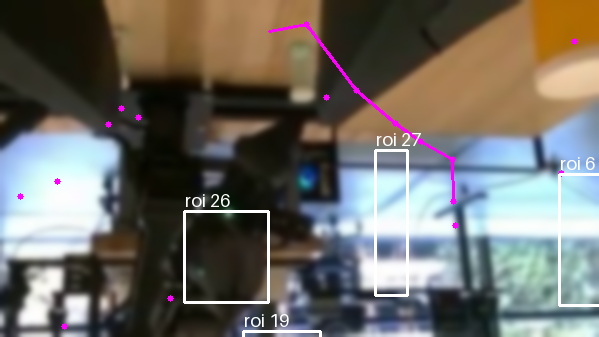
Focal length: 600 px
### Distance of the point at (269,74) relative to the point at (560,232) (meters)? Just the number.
4.31

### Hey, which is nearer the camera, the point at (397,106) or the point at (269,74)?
point at (397,106)

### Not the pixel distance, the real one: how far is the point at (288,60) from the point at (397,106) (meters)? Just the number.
0.25

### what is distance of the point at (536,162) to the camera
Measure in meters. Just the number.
3.50

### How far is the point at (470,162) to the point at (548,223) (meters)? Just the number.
1.38

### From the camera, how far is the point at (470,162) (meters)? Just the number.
3.51

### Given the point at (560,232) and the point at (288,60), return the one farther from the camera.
point at (560,232)

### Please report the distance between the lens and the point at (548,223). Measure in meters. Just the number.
4.50

